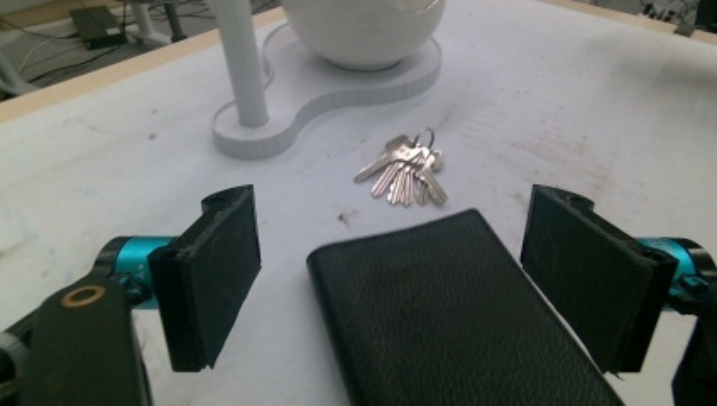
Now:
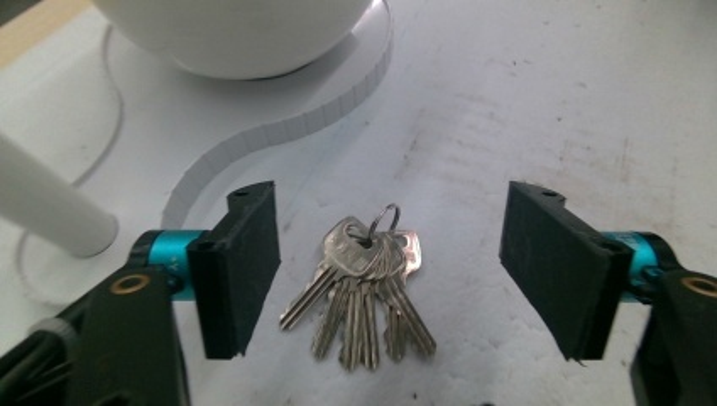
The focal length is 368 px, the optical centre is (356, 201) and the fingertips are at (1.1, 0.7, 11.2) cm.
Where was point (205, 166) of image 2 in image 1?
[319, 104]
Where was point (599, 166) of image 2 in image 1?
[565, 145]
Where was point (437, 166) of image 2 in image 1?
[459, 129]
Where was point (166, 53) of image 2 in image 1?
[311, 38]
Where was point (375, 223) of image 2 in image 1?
[418, 136]
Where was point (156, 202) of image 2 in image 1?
[290, 113]
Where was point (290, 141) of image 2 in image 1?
[368, 105]
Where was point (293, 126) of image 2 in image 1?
[374, 94]
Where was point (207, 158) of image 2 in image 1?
[321, 99]
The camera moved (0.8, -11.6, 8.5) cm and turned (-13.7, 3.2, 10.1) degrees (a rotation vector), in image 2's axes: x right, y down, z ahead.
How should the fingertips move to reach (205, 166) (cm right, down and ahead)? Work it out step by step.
Same point in image 1: (319, 104)
Lens distortion: small
Without the rotation = (319, 104) rotated by (13.7, -3.2, -10.1) degrees = (267, 12)
Shift in y = 12 - 166 = -154 px
Pixels from centre = 12 - 201 = -189 px
Depth = (focal length * move down - pixels from centre * move ahead) / shift = (368 * (-11.6) - (-189) * 8.5) / (-154) = (-4268.8 - (-1606.5)) / (-154) = -2662.3 / (-154) = 17.3 cm
Right of the camera = (x - centre x) * depth / focal length = (205 - 356) * 17.3 / 368 = -7.1 cm
Down from the camera = (y - centre y) * depth / focal length = (166 - 201) * 17.3 / 368 = -1.6 cm
From the fingertips = (right, down, depth) - fingertips = (-7.1, -1.6, 17.3) - (1.1, 0.7, 11.2) = (-8.2, -2.3, 6.1) cm
Between the fingers? no
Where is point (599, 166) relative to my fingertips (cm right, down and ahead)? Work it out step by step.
Same point in image 1: (565, 145)
Lens distortion: small
Without the rotation = (565, 145) rotated by (13.7, -3.2, -10.1) degrees = (532, 16)
Shift in y = 16 - 166 = -150 px
Pixels from centre = 16 - 201 = -185 px
Depth = (focal length * move down - pixels from centre * move ahead) / shift = (368 * (-11.6) - (-185) * 8.5) / (-150) = (-4268.8 - (-1572.5)) / (-150) = -2696.3 / (-150) = 18.0 cm
Right of the camera = (x - centre x) * depth / focal length = (599 - 356) * 18.0 / 368 = 11.9 cm
Down from the camera = (y - centre y) * depth / focal length = (166 - 201) * 18.0 / 368 = -1.7 cm
From the fingertips = (right, down, depth) - fingertips = (11.9, -1.7, 18.0) - (1.1, 0.7, 11.2) = (10.8, -2.4, 6.8) cm
Between the fingers? no
